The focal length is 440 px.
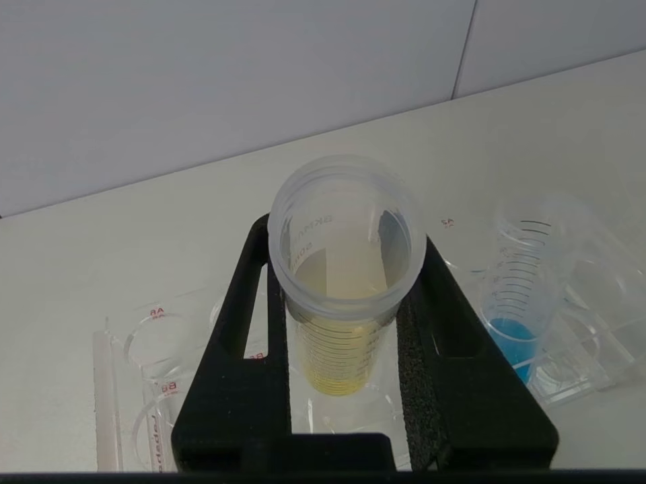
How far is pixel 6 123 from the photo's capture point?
0.27 metres

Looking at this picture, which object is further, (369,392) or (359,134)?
(359,134)

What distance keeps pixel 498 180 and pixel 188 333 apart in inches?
9.77

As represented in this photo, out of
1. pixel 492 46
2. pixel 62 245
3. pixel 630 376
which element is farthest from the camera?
pixel 492 46

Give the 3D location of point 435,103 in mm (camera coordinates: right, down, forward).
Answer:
(100, -124, 392)

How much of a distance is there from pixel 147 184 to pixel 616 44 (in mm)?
439

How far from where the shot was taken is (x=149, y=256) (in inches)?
11.69

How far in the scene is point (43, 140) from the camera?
11.45 inches

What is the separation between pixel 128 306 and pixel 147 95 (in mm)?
145

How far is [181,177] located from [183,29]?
4.49 inches

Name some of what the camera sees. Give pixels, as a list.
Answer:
- clear tube rack (613, 323)

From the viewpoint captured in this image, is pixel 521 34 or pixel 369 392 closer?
pixel 369 392

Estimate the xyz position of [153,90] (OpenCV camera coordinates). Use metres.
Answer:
(-0.117, -0.105, 0.292)

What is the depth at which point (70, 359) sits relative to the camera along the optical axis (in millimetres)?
252

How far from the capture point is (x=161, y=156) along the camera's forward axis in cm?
33.4

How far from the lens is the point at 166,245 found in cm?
30.2

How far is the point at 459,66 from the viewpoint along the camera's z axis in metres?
0.37

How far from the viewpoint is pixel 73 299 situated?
0.908ft
